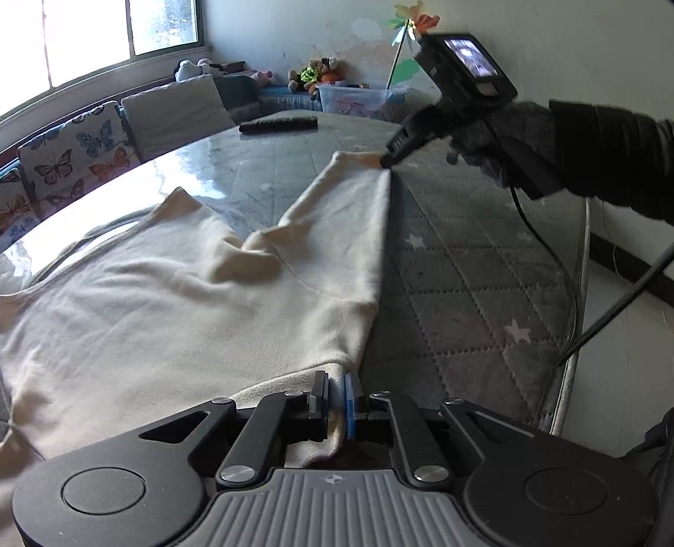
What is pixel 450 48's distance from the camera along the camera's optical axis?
0.240 meters

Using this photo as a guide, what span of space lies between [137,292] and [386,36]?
184.7cm

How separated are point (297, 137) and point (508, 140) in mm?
398

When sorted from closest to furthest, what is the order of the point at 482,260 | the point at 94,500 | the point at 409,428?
the point at 94,500 < the point at 409,428 < the point at 482,260

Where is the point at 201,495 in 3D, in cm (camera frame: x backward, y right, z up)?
(-4.9, -2.6, -4.2)

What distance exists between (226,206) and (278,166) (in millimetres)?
123

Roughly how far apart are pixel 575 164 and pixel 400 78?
148.2cm

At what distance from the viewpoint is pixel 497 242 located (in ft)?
0.965

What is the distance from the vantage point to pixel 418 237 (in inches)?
11.74

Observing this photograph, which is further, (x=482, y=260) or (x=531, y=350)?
(x=482, y=260)

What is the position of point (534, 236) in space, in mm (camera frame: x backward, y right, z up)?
(-308, 211, 44)

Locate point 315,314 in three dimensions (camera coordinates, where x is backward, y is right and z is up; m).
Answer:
(-0.216, -0.014, -0.027)

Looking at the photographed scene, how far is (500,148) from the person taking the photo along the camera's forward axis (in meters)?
0.268

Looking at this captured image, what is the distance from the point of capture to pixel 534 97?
1.176 meters

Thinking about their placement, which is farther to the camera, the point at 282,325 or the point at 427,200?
the point at 427,200

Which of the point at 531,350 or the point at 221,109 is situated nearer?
the point at 531,350

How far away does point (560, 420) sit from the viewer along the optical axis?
0.475ft

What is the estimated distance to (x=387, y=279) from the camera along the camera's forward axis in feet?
0.827

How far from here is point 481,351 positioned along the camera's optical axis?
19.4 cm

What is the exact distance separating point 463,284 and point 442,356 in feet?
0.251

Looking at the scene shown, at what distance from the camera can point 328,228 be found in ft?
0.983

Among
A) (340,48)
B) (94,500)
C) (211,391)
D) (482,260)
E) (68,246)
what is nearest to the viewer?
(94,500)

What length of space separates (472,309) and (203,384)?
0.617 ft
